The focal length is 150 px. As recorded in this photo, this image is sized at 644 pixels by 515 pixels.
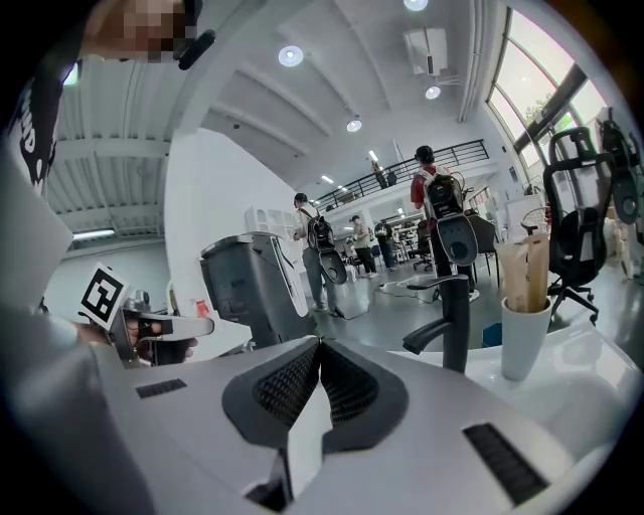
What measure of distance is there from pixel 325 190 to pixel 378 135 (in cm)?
342.9

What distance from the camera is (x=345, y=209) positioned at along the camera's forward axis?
17.991 ft

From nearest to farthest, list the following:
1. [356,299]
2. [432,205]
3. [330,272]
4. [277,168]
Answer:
[432,205] < [330,272] < [356,299] < [277,168]

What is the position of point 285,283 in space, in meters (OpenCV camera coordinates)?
(-0.310, 0.196, 1.216)

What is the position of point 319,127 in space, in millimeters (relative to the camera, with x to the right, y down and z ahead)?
(-131, -4714, 4424)

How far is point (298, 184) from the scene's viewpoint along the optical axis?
21.661 feet

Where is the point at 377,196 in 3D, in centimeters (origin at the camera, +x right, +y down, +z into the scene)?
(188.7, -216.4, 487.0)

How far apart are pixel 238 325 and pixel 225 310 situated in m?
0.41

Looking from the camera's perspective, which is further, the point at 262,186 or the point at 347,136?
the point at 347,136

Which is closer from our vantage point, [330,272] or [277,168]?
[330,272]

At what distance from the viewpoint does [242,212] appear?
86.89 inches

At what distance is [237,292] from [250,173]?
8.058 feet

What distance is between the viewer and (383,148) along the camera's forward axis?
5.32 m

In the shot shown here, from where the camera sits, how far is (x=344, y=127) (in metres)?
4.57

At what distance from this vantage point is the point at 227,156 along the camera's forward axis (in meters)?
2.02

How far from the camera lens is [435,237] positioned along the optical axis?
4.093ft

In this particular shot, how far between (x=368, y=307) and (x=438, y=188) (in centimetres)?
150.1

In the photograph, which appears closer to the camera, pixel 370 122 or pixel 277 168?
pixel 370 122

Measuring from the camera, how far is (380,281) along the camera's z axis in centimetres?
295.9

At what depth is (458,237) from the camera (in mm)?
1048

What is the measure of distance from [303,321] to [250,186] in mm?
2420

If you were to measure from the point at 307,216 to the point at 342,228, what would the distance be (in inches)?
168.65

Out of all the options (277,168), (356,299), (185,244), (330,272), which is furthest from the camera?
(277,168)
